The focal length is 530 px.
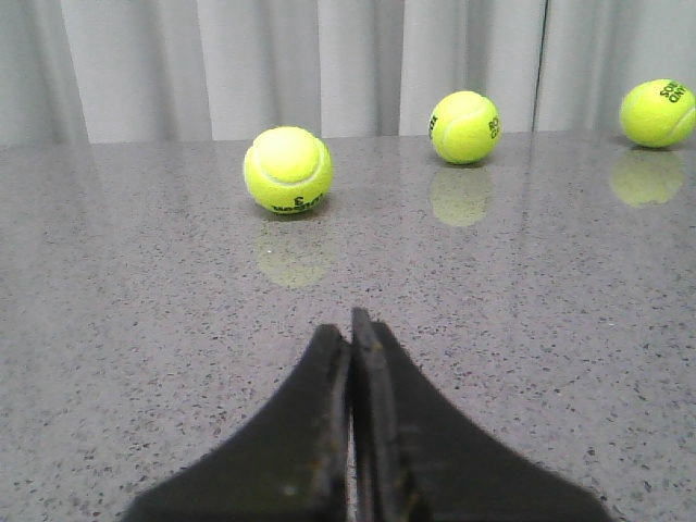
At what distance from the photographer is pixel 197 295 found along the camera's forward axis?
0.32m

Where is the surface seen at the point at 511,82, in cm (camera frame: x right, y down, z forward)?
(18.8, -17.8, 61.8)

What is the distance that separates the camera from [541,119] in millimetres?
634

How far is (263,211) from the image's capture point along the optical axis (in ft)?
1.46

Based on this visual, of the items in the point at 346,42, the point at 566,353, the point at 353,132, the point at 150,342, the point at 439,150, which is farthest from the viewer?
the point at 353,132

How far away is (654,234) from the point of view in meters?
0.36

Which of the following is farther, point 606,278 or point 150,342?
point 606,278

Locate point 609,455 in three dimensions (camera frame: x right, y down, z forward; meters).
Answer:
(0.094, 0.079, 0.195)

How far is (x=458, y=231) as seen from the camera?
1.270ft

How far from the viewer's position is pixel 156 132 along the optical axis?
671 millimetres

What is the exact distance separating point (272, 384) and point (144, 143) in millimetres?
538

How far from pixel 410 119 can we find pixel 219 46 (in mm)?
236

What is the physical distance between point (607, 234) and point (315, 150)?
21.6 centimetres

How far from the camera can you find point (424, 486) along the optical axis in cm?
6.1

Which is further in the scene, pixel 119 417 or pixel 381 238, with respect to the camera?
pixel 381 238

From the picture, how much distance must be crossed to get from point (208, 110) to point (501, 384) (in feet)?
1.73

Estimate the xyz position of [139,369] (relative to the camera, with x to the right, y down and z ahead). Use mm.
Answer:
(-100, 63, 256)

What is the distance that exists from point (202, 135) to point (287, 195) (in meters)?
0.31

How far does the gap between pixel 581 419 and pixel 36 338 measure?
0.885 feet

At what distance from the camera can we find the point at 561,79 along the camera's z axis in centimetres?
61.5

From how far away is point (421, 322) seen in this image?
28.1 cm

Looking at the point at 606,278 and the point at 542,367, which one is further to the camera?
the point at 606,278

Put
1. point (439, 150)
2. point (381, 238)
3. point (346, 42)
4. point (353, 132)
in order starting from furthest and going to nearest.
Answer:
1. point (353, 132)
2. point (346, 42)
3. point (439, 150)
4. point (381, 238)
